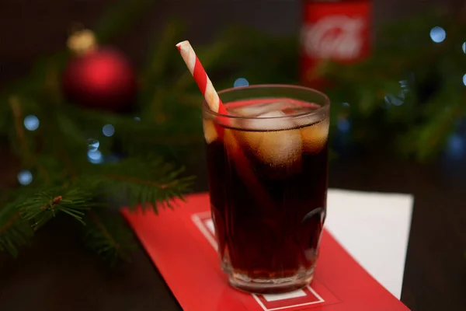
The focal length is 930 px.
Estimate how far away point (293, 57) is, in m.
0.784
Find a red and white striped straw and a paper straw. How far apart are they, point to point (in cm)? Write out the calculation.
Red and white striped straw: pixel (201, 78), depth: about 46.1 cm
Paper straw: pixel (221, 110), depth: about 46.5 cm
Offset across the image: about 1.9 cm
Depth offset = 46.5 - 46.1 = 0.4 cm
Distance = sqrt(offset across the image^2 + depth offset^2) = sqrt(1.9^2 + 0.4^2) = 1.9 cm
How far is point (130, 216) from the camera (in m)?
0.563
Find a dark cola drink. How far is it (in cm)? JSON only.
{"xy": [269, 190], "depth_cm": 46.0}
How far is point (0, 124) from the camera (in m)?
0.656
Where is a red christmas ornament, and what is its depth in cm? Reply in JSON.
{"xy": [98, 75], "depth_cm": 69.1}
